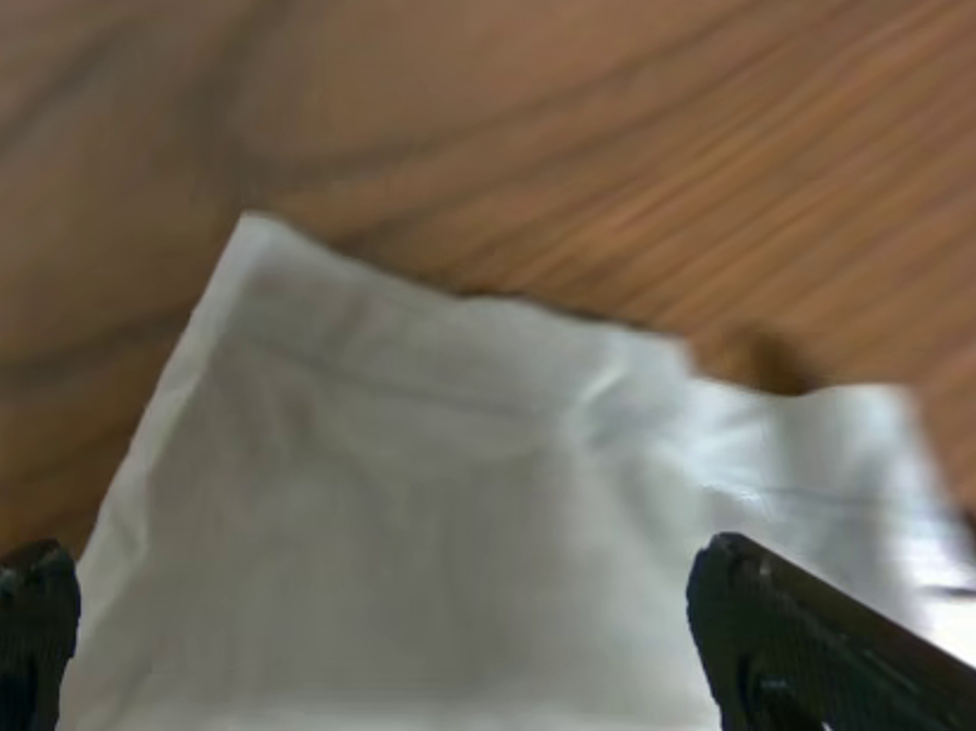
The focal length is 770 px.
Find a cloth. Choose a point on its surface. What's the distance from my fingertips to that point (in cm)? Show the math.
Where the fingertips would meet: pixel (377, 576), depth ≈ 9.5 cm
Cloth: pixel (435, 478), depth ≈ 13.8 cm
Forward = object depth - fingertip depth = 13.8 - 9.5 = 4.3 cm
Right of the fingertips ≈ 1.0 cm
Down from the fingertips ≈ -0.3 cm
Total distance = sqrt(forward^2 + right^2 + down^2) = sqrt(4.3^2 + 1.0^2 + (-0.3)^2) = 4.4 cm
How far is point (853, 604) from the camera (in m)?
0.07
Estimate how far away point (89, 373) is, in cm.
14.6
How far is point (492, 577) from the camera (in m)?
0.13
